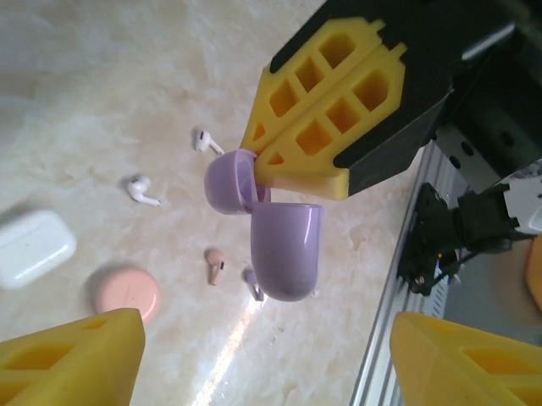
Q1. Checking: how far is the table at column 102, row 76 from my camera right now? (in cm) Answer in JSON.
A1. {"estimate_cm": 31.6}

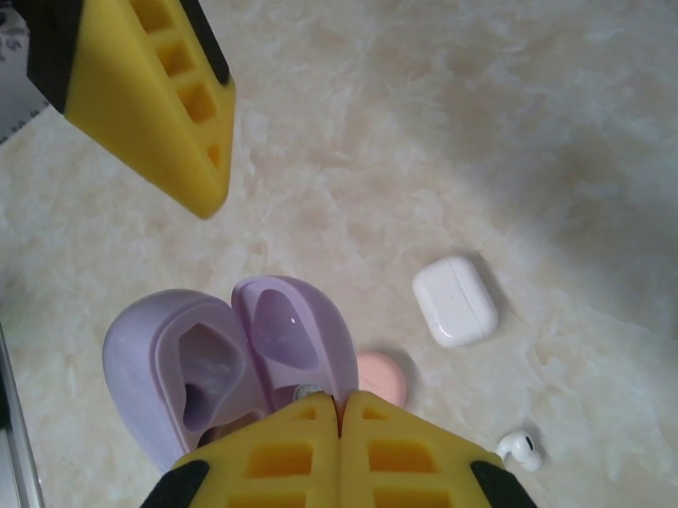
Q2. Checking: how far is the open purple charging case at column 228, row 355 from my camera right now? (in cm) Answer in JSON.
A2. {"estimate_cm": 8.6}

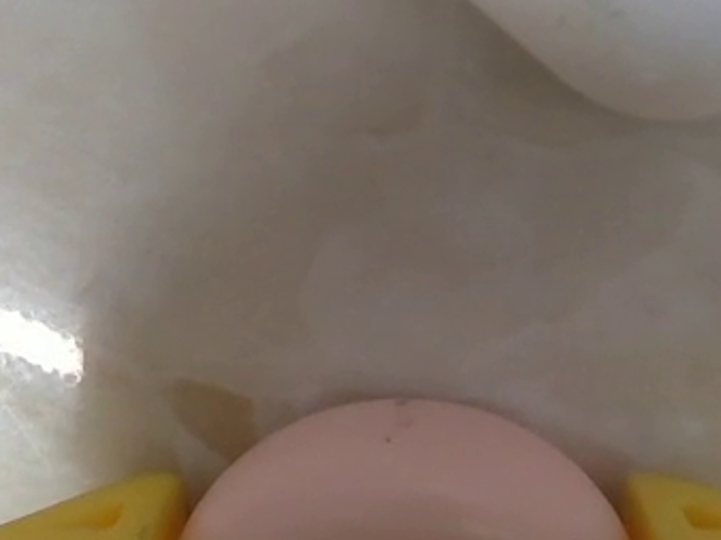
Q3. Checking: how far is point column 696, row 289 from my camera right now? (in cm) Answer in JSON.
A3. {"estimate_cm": 8.6}

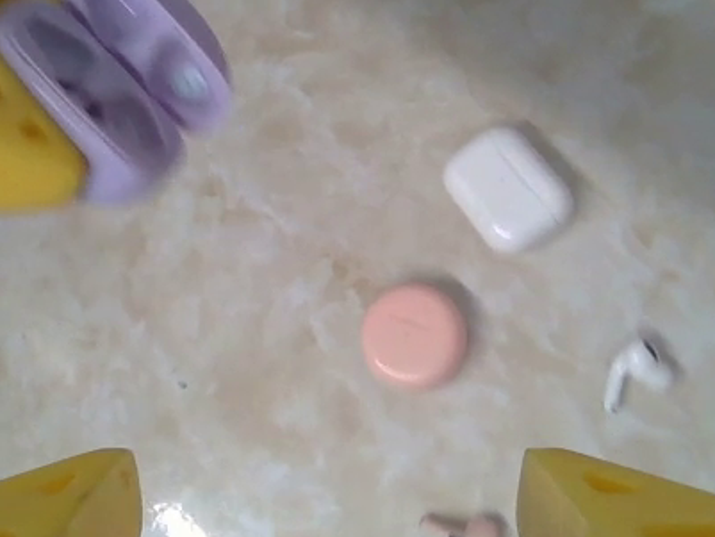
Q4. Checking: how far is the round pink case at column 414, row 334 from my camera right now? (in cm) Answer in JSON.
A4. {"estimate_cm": 31.7}

